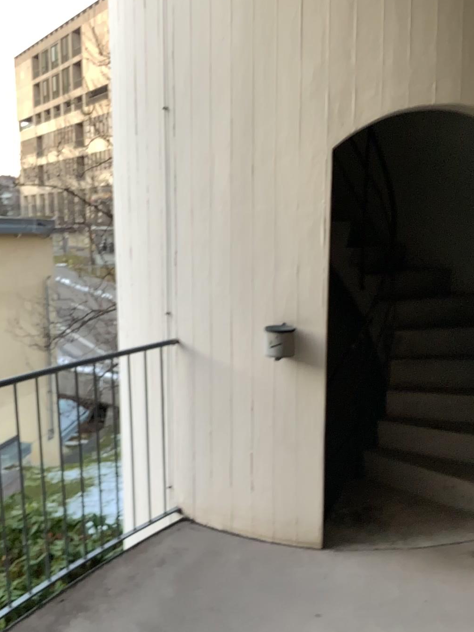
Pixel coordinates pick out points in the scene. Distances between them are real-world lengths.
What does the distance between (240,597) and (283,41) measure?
8.35 ft

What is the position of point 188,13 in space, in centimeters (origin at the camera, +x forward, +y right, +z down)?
(384, -24, -150)

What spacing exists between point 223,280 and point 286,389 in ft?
2.10

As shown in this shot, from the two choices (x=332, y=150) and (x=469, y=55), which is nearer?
(x=469, y=55)

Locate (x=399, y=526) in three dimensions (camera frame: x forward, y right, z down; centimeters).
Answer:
(409, 89, 116)

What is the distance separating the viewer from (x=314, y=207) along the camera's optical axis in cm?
361

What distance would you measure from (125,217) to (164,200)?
1.04 feet

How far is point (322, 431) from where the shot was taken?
186 inches

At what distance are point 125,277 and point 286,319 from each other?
110cm

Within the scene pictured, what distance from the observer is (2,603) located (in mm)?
3012

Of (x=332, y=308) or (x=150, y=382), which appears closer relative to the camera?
(x=150, y=382)

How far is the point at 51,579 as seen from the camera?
3224mm

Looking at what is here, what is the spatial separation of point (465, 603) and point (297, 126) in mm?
2303

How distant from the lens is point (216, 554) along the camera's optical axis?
3.70m

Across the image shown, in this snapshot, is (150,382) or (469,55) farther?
(150,382)

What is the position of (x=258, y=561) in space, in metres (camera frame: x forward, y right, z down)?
(3.62, 0.11, 1.20)

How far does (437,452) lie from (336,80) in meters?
2.44

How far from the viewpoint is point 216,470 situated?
3997mm

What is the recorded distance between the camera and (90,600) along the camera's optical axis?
3.20 meters

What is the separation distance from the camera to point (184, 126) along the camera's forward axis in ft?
12.8

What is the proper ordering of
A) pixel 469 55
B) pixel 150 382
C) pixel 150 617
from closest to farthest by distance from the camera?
pixel 150 617, pixel 469 55, pixel 150 382

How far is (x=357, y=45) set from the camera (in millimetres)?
3516

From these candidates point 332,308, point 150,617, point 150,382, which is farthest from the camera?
point 332,308
